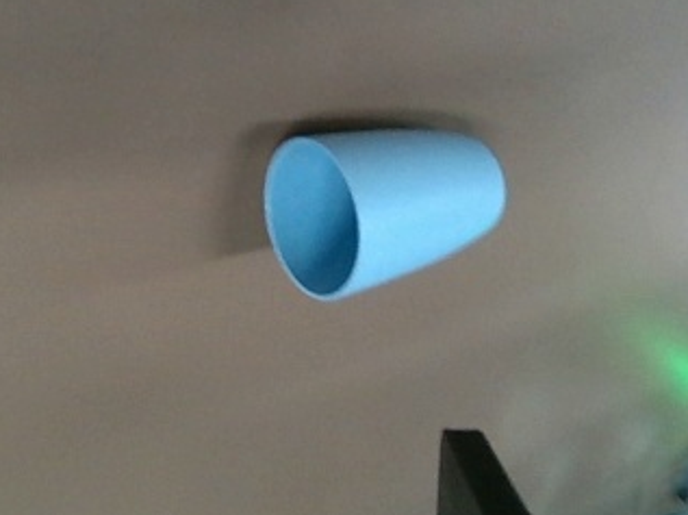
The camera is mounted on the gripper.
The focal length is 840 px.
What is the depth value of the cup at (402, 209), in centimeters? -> approximately 38.5 cm
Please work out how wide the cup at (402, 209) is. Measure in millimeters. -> approximately 72 mm
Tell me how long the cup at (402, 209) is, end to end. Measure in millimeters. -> approximately 123 mm
